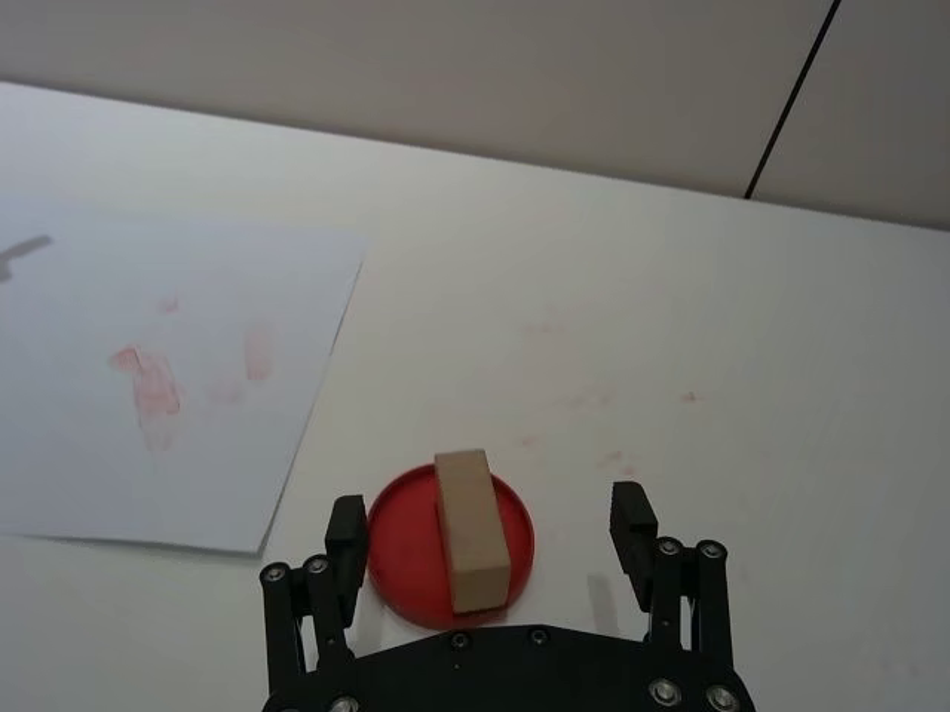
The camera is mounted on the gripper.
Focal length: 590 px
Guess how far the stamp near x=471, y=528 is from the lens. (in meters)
0.205 m
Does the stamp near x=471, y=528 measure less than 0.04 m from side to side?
yes
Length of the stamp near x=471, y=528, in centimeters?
5.8 cm
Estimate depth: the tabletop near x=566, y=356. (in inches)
12.4 in
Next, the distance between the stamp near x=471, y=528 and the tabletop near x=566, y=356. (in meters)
0.135 m
